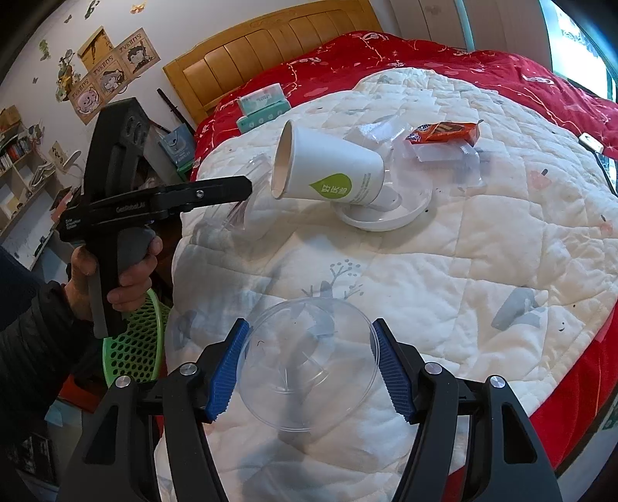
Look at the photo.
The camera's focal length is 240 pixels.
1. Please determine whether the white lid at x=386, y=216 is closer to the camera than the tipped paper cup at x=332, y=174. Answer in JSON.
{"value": false}
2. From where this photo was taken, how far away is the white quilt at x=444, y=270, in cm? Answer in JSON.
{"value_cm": 14.7}
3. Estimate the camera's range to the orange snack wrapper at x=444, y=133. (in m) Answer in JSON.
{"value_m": 0.174}
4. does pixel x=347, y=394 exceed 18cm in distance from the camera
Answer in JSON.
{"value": false}
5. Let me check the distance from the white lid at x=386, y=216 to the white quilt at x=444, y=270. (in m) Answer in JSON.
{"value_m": 0.072}
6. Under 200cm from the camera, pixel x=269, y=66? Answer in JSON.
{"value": true}
